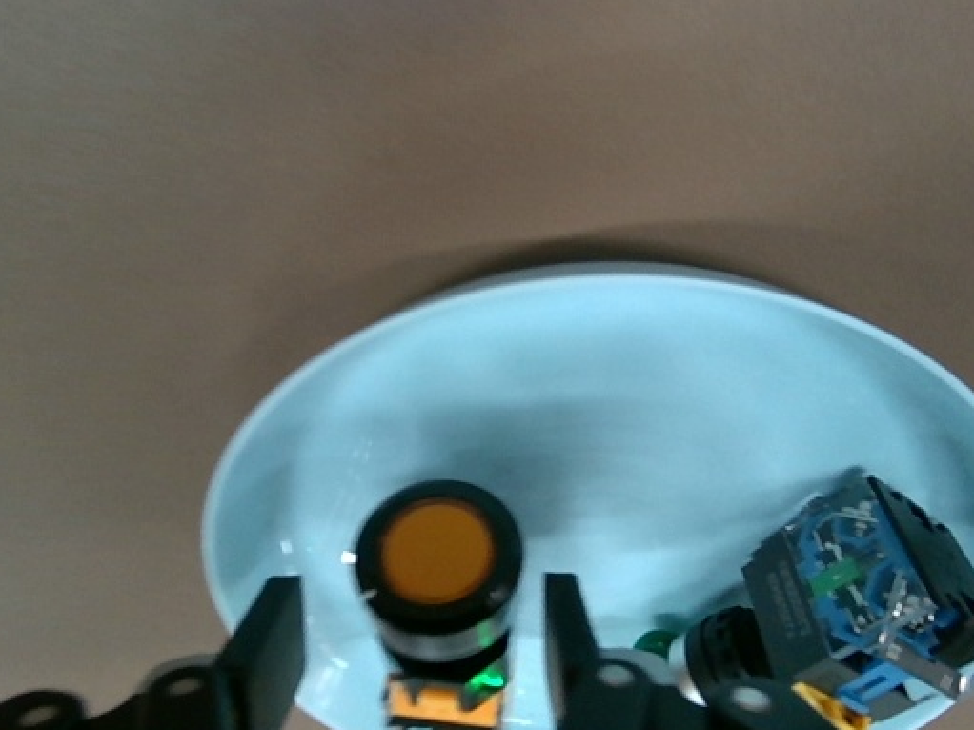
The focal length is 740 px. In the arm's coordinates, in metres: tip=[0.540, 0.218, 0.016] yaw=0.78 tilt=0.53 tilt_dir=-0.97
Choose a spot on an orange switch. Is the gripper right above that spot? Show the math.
Orange switch: at (437, 563)
Going straight down, the gripper lands at: (424, 611)
Error right in the image ≈ 0.005 m
Error up in the image ≈ 0.022 m
Image right, in the arm's axes = (cos(yaw), sin(yaw)) = (cos(0.78), sin(0.78)) = (0.711, 0.703)
Image up, in the arm's axes = (-sin(yaw), cos(yaw)) = (-0.703, 0.711)
Move = error right · image right + error up · image up = 0.005 · (0.711, 0.703) + 0.022 · (-0.703, 0.711) = (-0.012, 0.019) m
New position = tip + move = (0.540, 0.218) + (-0.012, 0.019) = (0.528, 0.237) m
Distance to move = √((-0.012)² + 0.019²) = 0.022 m
Lined up (within 0.02 m)? 0.022 ≥ 0.02, so no
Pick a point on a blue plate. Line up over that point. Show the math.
Blue plate: at (618, 382)
Going straight down, the gripper lands at: (424, 611)
Error right in the image ≈ 0.040 m
Error up in the image ≈ 0.048 m
Image right, in the arm's axes = (cos(yaw), sin(yaw)) = (cos(0.78), sin(0.78)) = (0.711, 0.703)
Image up, in the arm's axes = (-sin(yaw), cos(yaw)) = (-0.703, 0.711)
Move = error right · image right + error up · image up = 0.040 · (0.711, 0.703) + 0.048 · (-0.703, 0.711) = (-0.005, 0.062) m
New position = tip + move = (0.540, 0.218) + (-0.005, 0.062) = (0.535, 0.280) m
Distance to move = √((-0.005)² + 0.062²) = 0.062 m
Lined up already (within 0.02 m)? 0.062 ≥ 0.02, so no
